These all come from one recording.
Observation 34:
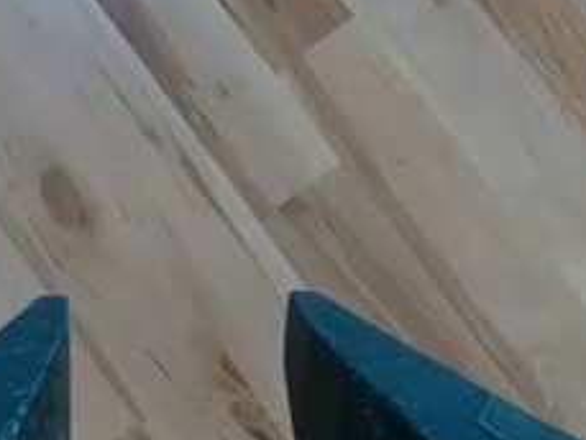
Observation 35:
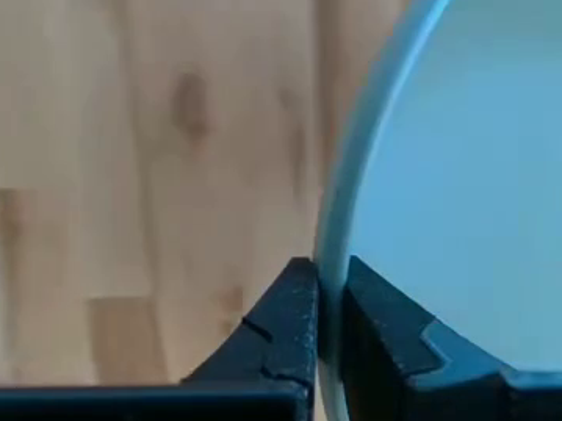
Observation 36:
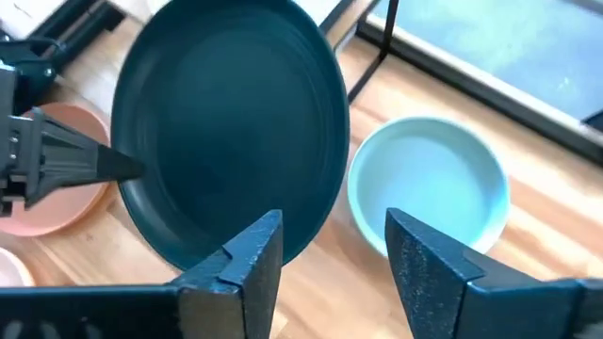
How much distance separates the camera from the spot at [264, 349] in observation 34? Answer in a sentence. The camera is separated from the spot at [264, 349] in observation 34 by 36.4 centimeters.
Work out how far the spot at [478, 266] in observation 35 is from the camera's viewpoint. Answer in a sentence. The image puts the spot at [478, 266] in observation 35 at a depth of 13.7 centimeters.
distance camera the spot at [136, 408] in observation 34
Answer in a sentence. The distance from the camera to the spot at [136, 408] in observation 34 is 35.9 centimeters.
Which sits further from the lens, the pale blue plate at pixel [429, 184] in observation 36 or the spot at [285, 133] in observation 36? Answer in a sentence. As for the spot at [285, 133] in observation 36 and the pale blue plate at pixel [429, 184] in observation 36, the farther away is the pale blue plate at pixel [429, 184] in observation 36.
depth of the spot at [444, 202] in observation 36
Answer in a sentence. The spot at [444, 202] in observation 36 has a depth from the camera of 37.5 centimeters.
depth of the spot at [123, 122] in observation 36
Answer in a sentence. Looking through the camera, the spot at [123, 122] in observation 36 is about 25.2 centimeters away.
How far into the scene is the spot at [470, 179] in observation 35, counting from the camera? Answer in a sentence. The spot at [470, 179] in observation 35 has a depth from the camera of 12.7 centimeters.
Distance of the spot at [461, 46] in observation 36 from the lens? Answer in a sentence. The depth at the spot at [461, 46] in observation 36 is 140.0 centimeters.
